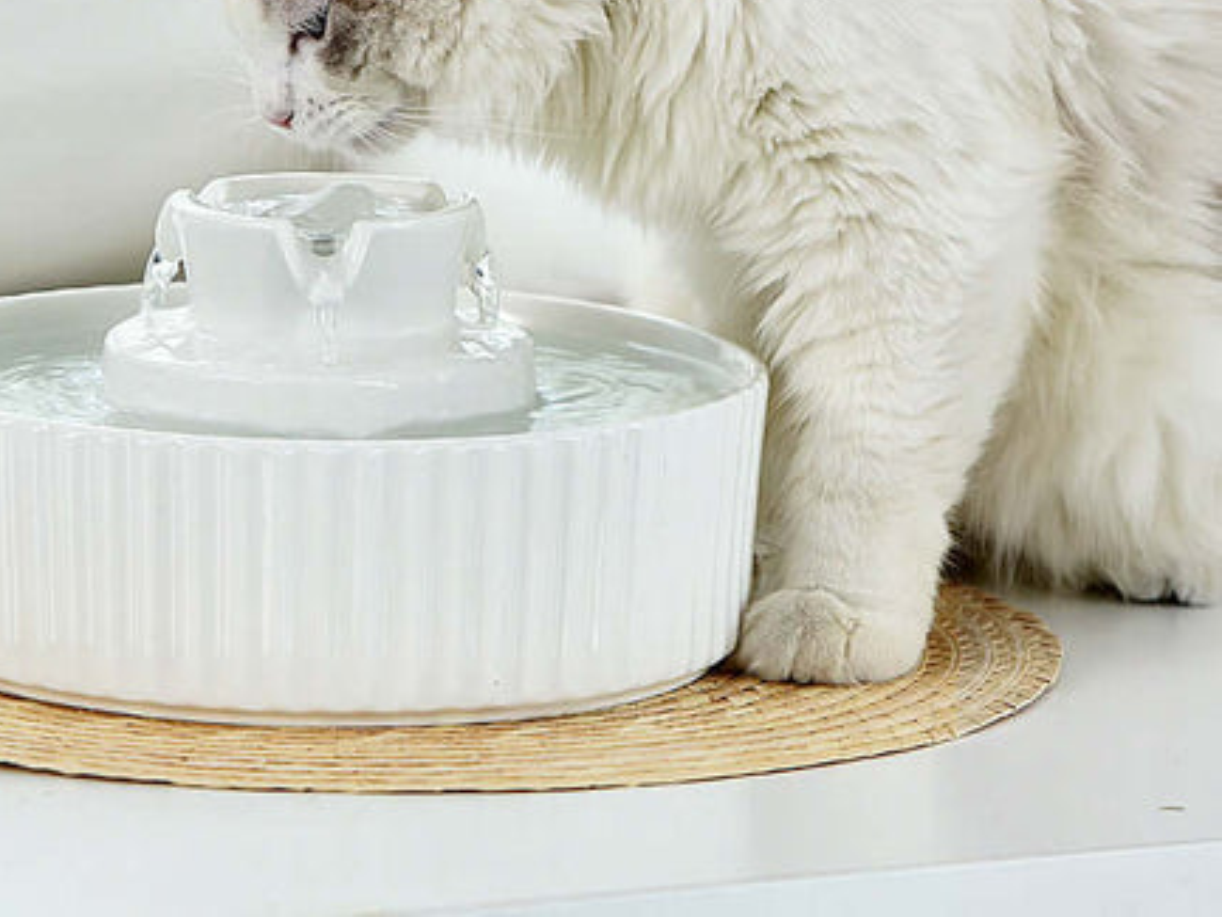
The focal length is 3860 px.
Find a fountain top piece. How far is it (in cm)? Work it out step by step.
Position in the image: (320, 308)
Opposite edges: (111, 337), (517, 331)
Span in the image = √((517 − 111)² + (337 − 331)²) = 406 px
Actual span ≈ 10.5 cm
Distance from the camera = focal length × actual span / span in the image = 3860 × 10.5 / 406 = 99.8 cm
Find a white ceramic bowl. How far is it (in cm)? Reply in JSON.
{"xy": [306, 543], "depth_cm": 95.4}
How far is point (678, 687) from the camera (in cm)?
101.8
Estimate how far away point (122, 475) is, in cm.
95.7
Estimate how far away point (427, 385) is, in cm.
99.2
